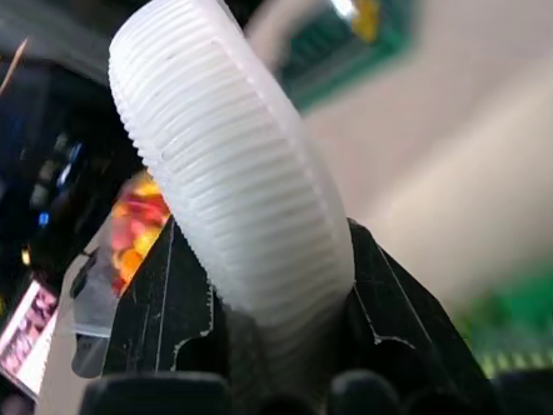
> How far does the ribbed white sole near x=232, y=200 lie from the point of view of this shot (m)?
Approximately 0.059m.
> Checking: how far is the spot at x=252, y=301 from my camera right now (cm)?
About 6.2cm from the camera.
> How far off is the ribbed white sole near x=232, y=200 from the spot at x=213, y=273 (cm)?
Just about 1.0cm.
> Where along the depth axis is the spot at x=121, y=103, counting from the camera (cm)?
6.4cm, roughly.
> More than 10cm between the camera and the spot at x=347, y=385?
no
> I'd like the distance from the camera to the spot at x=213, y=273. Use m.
Around 0.063m.
